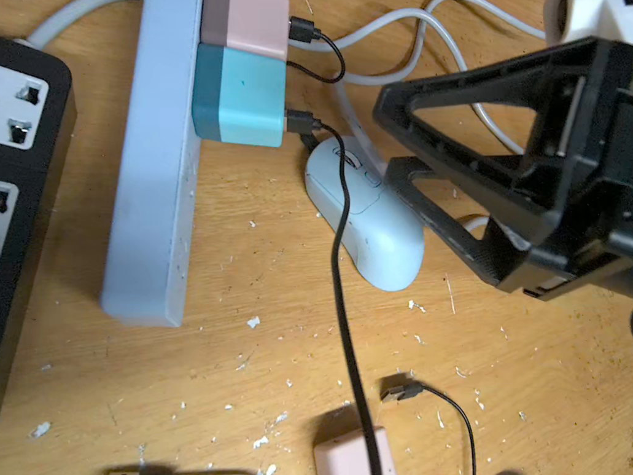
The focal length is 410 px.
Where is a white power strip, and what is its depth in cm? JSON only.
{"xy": [145, 281], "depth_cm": 17.3}
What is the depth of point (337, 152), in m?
0.268
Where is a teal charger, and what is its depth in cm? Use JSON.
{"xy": [239, 84], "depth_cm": 20.9}
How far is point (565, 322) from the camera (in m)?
0.404
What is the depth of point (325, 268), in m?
0.275
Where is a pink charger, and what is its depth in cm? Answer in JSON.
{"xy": [341, 455], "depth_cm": 22.6}
